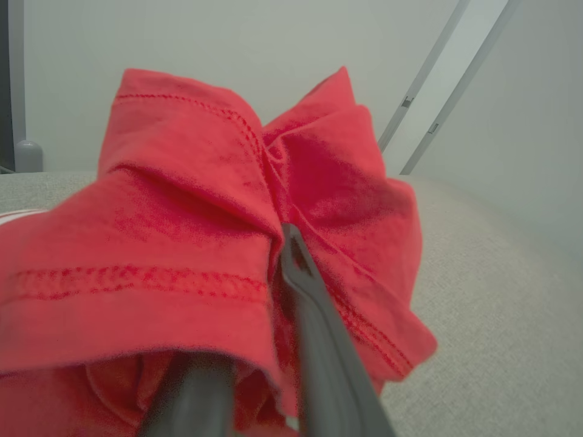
Input: Point (573,62) or point (390,139), farther from camera?
Output: point (390,139)
Input: What's the depth of point (23,24) in this frame (cm)? No need to be exact. Just the number.
Output: 36
Input: Report the depth value at point (22,152). In cm, please. No need to be exact. Just the number.
Output: 45
